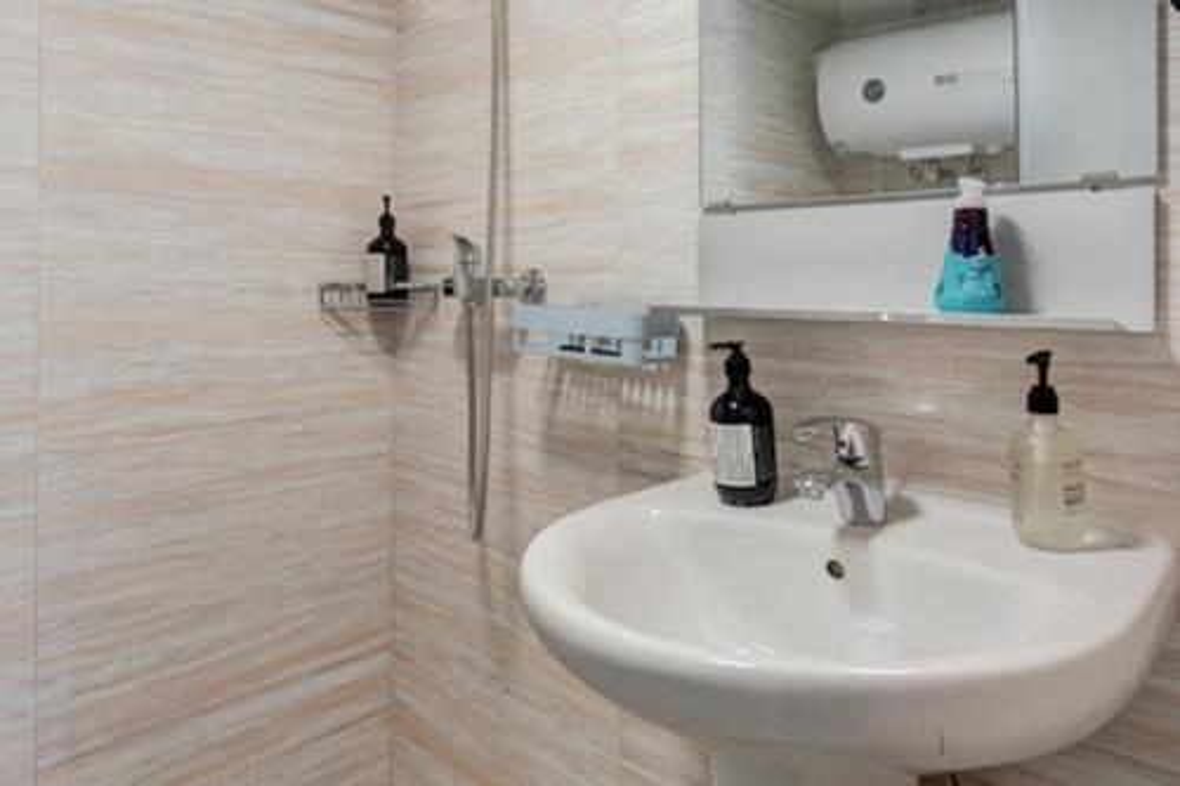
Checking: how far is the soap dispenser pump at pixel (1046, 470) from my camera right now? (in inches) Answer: It's roughly 54.1 in from the lens.
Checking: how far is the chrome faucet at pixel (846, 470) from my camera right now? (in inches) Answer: It's roughly 59.5 in from the lens.
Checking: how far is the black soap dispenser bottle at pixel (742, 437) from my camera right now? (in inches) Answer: It's roughly 62.5 in from the lens.
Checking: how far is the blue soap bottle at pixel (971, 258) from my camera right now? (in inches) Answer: It's roughly 57.1 in from the lens.
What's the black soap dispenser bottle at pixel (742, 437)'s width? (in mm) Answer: I'd say 76 mm.
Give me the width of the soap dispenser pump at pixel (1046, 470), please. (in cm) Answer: 7.8 cm
